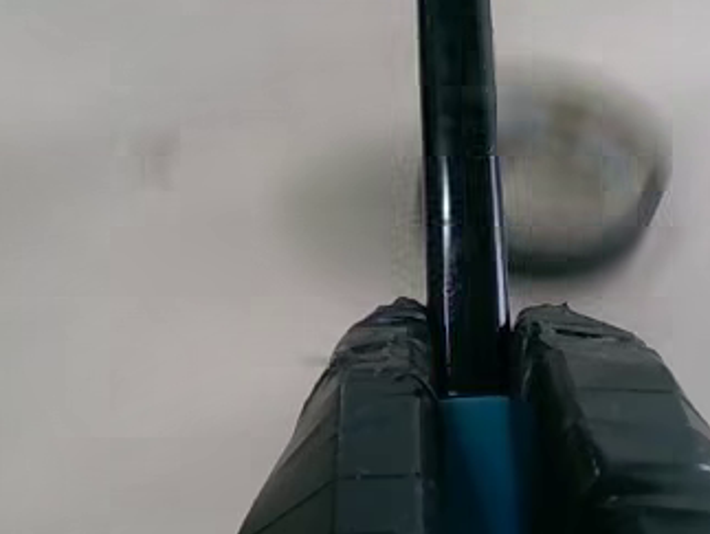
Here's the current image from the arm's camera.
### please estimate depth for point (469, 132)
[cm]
9.9 centimeters.

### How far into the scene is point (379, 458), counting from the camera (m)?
0.067 meters.

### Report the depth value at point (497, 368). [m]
0.090 meters.

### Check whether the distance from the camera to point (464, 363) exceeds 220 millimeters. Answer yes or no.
No.

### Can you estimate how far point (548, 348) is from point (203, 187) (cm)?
13.7 centimeters.

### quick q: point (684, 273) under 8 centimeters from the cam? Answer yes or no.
No.

